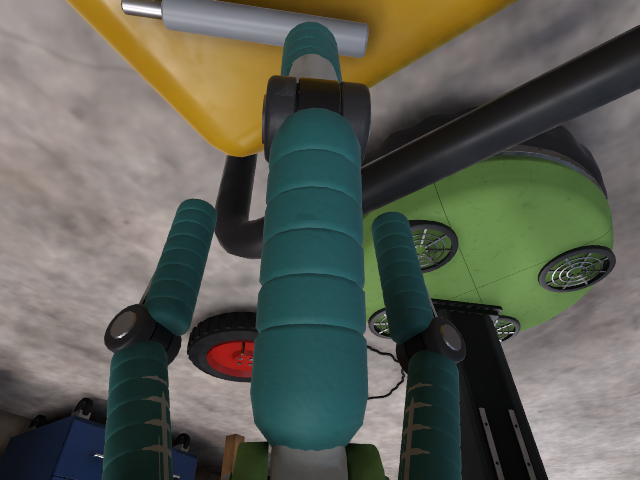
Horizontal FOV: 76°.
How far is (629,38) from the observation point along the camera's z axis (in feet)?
0.671

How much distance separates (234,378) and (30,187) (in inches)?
34.98

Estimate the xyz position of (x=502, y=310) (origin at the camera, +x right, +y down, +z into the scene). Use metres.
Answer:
(0.391, 0.151, 0.883)

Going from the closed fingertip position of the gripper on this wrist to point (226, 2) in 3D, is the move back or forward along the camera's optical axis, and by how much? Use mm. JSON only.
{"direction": "forward", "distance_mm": 70}

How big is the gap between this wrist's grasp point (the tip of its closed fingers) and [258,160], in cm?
78.2

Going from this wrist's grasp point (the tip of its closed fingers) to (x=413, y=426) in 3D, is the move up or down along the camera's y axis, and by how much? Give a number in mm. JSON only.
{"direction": "down", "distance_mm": 60}

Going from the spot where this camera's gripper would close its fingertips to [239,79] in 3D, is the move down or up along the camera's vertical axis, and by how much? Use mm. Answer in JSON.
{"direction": "up", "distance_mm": 77}

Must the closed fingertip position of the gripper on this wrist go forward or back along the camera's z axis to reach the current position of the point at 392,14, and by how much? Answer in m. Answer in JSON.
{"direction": "forward", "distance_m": 0.084}

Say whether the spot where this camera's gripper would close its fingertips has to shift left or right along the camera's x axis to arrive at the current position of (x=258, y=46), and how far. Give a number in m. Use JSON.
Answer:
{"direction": "left", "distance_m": 0.027}

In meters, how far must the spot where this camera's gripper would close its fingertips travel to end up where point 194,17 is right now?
0.125

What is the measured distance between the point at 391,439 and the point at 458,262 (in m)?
1.829

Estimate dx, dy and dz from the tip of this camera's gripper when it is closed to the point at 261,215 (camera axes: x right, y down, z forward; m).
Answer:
(-0.136, -0.044, 0.876)

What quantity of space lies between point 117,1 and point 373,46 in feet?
0.437

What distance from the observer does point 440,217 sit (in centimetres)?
69.1

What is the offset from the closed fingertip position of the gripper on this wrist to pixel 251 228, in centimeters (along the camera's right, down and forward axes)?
(-4.3, 0.7, 16.9)

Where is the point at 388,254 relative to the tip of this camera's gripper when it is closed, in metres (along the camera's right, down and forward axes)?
(0.029, 0.020, 0.006)

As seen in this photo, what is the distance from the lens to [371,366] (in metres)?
1.611

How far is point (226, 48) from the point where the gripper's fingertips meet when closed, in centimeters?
13.8

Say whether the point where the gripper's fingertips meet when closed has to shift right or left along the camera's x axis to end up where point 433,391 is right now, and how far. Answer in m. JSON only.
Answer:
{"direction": "right", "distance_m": 0.035}

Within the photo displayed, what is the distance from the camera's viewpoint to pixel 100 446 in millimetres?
1679
